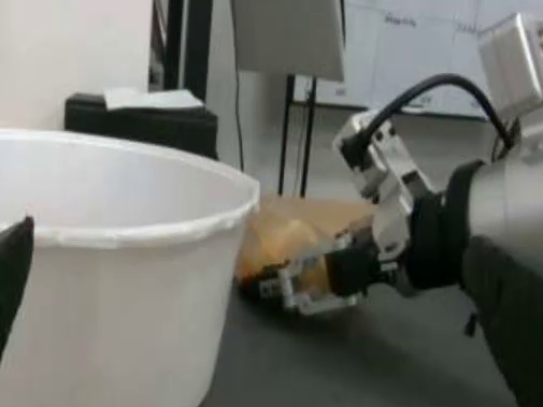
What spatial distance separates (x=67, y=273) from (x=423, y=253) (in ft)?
0.74

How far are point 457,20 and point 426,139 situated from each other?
522 millimetres

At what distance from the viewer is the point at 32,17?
2.359 feet

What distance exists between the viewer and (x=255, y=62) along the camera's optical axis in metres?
2.06

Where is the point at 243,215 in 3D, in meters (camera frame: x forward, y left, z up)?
(0.251, 0.014, -0.004)

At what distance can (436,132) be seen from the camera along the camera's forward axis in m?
3.23

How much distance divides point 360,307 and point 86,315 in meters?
0.30

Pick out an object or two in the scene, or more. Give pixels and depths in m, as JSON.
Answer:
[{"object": "bowl", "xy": [44, 310], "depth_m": 0.198}]

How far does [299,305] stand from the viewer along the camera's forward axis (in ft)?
1.31

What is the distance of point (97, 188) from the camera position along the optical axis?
382 millimetres

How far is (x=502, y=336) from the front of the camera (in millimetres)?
112

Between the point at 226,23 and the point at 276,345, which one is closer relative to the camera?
the point at 276,345

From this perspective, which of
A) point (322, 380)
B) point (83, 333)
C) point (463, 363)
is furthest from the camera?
point (463, 363)

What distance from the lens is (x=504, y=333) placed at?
11.1 cm

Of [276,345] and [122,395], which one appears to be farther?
[276,345]

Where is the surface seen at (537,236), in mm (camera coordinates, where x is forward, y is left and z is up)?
(298, -141, -14)

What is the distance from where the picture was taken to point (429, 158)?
3.26 meters

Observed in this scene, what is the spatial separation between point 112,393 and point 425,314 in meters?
0.32
